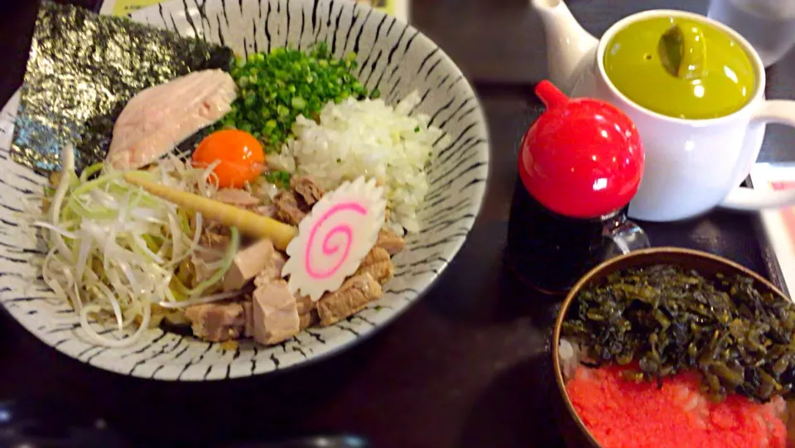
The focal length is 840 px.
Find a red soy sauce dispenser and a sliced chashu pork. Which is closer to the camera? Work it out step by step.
Red soy sauce dispenser: pixel (573, 191), depth ≈ 34.4 cm
Sliced chashu pork: pixel (168, 116), depth ≈ 45.5 cm
Depths: 34.4 < 45.5
Closer: red soy sauce dispenser
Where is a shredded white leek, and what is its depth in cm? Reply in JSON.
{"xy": [122, 247], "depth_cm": 40.2}
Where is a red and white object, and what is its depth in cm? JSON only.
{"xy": [334, 238], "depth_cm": 38.5}
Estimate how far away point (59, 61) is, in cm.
46.3
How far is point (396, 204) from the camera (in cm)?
42.9
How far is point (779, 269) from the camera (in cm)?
40.2
